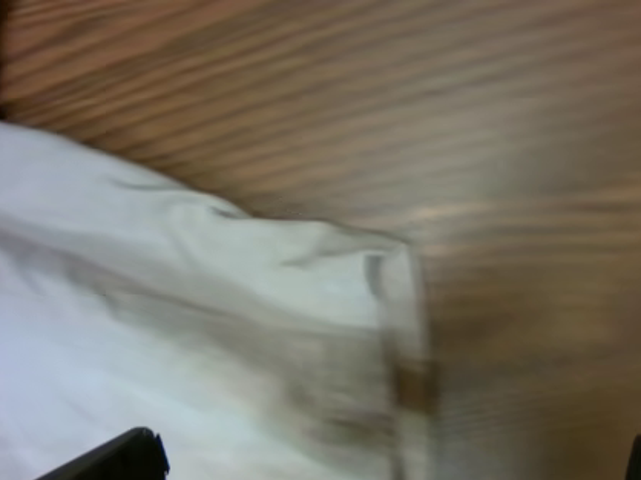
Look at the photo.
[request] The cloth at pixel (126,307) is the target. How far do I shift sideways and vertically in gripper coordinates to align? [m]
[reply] Shift 0.133 metres to the left and 0.045 metres down.
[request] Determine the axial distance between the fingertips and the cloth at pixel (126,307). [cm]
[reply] Around 14.2 centimetres to go.
